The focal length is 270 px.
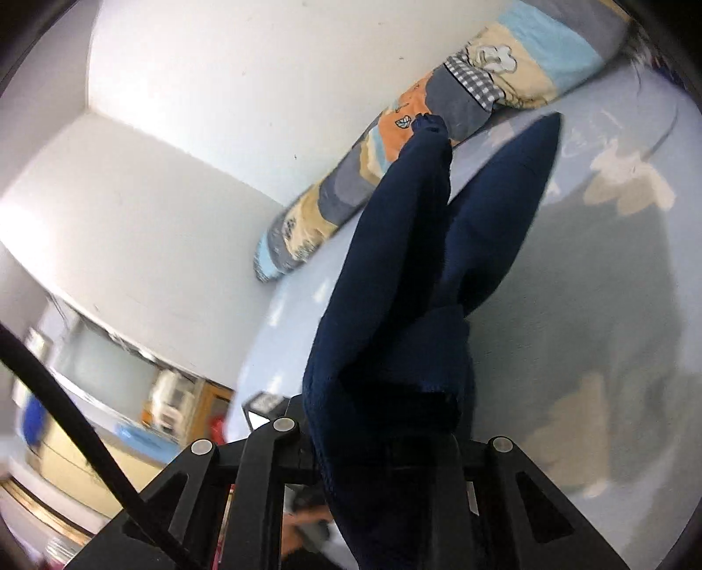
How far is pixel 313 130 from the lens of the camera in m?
1.002

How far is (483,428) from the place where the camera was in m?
0.177

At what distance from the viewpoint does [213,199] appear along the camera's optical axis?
1.238 meters

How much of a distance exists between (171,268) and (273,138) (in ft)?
2.520

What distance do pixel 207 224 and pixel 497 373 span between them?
4.532 ft

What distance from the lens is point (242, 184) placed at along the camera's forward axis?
1.359 meters

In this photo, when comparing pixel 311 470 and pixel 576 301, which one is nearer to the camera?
pixel 311 470

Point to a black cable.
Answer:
(62, 398)

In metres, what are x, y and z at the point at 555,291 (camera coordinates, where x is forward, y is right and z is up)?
(0.172, 0.171, 0.008)

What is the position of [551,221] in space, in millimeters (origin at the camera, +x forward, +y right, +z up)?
(195, 197, 77)

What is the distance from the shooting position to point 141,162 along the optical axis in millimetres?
997

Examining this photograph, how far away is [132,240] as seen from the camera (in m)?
0.939

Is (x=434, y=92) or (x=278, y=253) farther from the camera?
(x=278, y=253)

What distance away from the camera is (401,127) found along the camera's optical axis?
0.471 meters

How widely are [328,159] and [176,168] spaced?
33.64 inches

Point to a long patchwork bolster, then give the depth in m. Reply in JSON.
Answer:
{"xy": [351, 184], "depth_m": 0.645}

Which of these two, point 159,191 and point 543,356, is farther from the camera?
point 159,191

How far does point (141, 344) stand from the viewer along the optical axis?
35.45 inches

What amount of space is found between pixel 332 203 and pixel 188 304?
814mm
